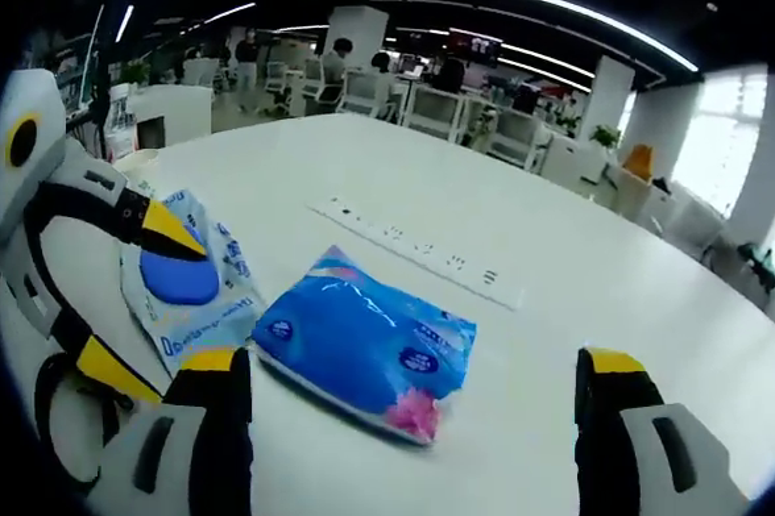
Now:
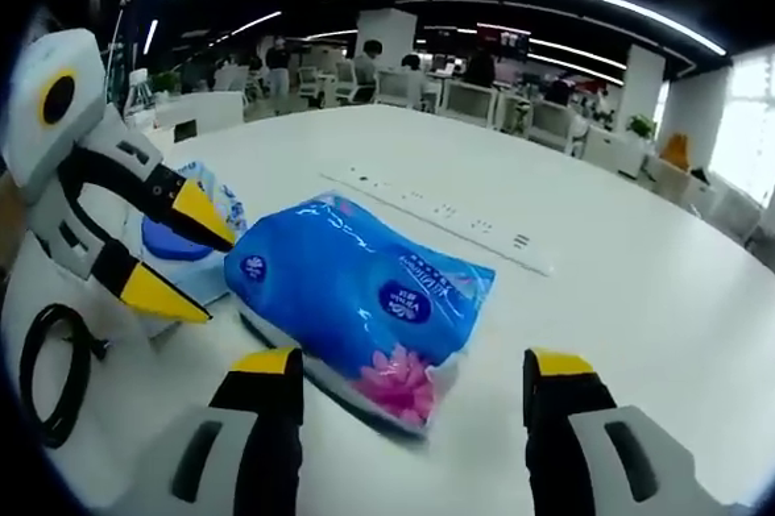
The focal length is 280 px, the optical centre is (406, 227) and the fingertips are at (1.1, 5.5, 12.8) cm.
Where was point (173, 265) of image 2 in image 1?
[183, 311]
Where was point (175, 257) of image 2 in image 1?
[184, 302]
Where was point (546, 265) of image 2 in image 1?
[514, 299]
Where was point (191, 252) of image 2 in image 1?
[201, 297]
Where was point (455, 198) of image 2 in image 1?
[431, 231]
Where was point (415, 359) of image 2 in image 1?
[423, 394]
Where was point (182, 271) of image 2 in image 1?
[197, 320]
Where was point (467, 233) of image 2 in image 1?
[443, 271]
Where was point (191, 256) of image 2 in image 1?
[200, 300]
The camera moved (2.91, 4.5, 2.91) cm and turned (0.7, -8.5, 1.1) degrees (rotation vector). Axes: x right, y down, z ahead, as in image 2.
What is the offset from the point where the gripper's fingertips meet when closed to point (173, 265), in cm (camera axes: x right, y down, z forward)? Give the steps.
Match in image 1: (183, 311)
Lens distortion: too large to triangulate
Estimated depth ~ 16.1 cm
Right of the camera ~ -18.3 cm
Down from the camera ~ 3.0 cm
From the fingertips = (right, down, depth) - fingertips = (-18.3, 3.0, 16.1) - (1.1, 5.5, 12.8) = (-19.4, -2.5, 3.3) cm
If I closed now, would that point be between the fingertips? no
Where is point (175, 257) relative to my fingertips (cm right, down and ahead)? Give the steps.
Match in image 1: (184, 302)
Lens distortion: too large to triangulate
Estimated depth ~ 16.6 cm
Right of the camera ~ -18.4 cm
Down from the camera ~ 2.4 cm
From the fingertips = (right, down, depth) - fingertips = (-18.4, 2.4, 16.6) - (1.1, 5.5, 12.8) = (-19.5, -3.1, 3.8) cm
If I closed now, would that point be between the fingertips? no
